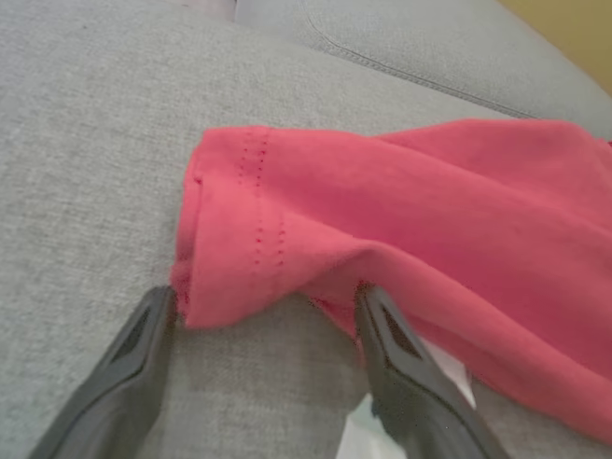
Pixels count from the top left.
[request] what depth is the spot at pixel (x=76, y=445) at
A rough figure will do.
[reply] around 0.06 metres
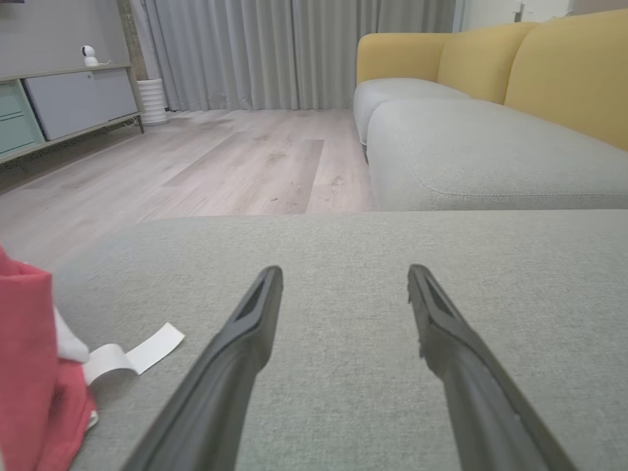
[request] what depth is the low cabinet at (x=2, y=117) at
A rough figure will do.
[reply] around 1.60 metres
